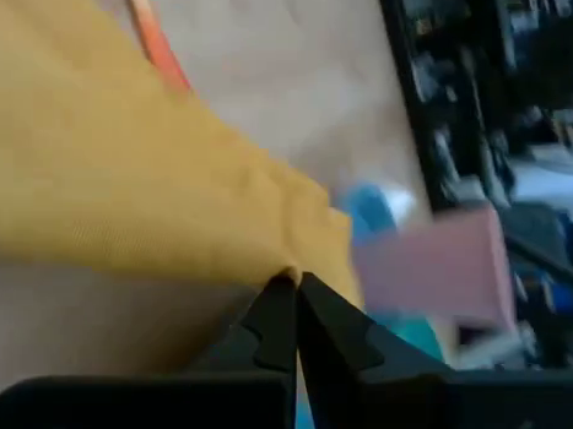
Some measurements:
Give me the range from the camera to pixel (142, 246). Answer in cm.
about 11.4 cm
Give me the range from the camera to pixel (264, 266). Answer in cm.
about 11.2 cm
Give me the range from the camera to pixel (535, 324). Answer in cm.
about 74.0 cm
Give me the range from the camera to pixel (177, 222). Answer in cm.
about 11.8 cm
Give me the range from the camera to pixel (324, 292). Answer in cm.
about 9.2 cm
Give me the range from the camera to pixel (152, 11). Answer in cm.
about 20.7 cm
